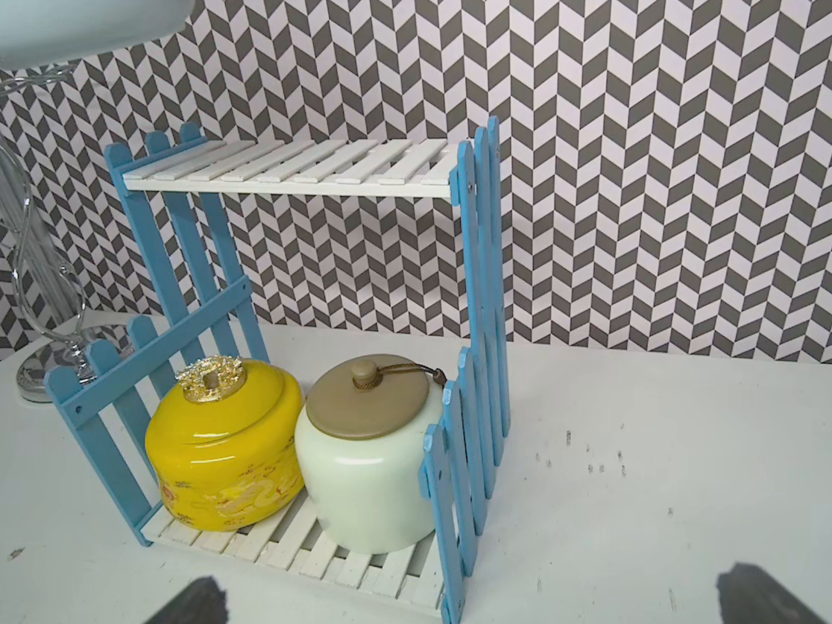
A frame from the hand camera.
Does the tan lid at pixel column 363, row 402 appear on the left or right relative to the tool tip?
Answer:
Left
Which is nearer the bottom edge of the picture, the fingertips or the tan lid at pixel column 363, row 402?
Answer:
The fingertips
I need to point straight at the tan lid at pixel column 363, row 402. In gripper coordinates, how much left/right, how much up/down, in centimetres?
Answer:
Left by 6.2 cm; down by 14.7 cm
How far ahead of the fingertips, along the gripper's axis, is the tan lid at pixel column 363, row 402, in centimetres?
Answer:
24.7 cm
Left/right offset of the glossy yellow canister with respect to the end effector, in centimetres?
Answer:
Left by 17.5 cm
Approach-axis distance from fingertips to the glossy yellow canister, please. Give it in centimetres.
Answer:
25.0 cm
